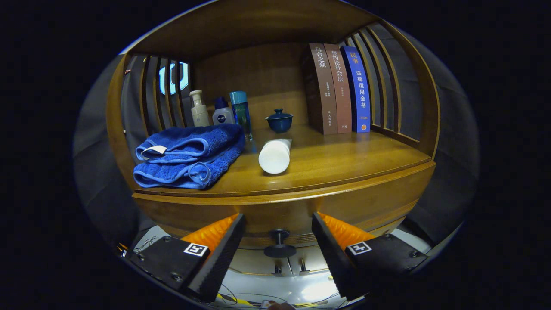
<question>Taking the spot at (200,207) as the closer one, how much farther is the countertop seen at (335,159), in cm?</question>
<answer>Approx. 5.6 cm</answer>
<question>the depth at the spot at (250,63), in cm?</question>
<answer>Approx. 35.2 cm</answer>
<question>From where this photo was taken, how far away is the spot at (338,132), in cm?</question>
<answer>Approx. 30.3 cm</answer>
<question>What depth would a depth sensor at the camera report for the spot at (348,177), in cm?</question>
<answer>Approx. 14.0 cm</answer>
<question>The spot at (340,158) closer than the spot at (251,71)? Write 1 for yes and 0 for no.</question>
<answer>1</answer>
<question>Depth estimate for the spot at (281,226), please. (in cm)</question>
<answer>Approx. 13.7 cm</answer>
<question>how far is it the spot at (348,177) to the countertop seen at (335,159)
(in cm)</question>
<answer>Approx. 5.1 cm</answer>
